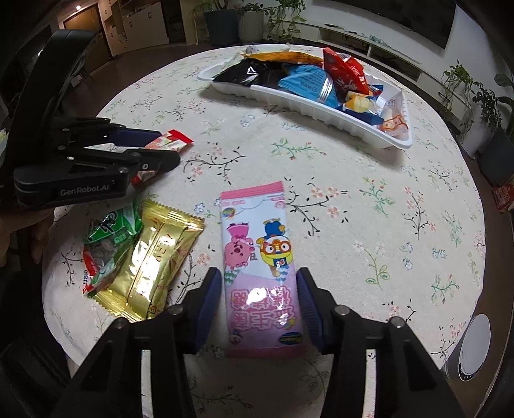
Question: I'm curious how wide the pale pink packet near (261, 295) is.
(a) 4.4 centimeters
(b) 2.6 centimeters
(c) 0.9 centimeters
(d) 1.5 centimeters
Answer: a

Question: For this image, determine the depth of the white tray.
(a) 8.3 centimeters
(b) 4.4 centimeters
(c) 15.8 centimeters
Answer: c

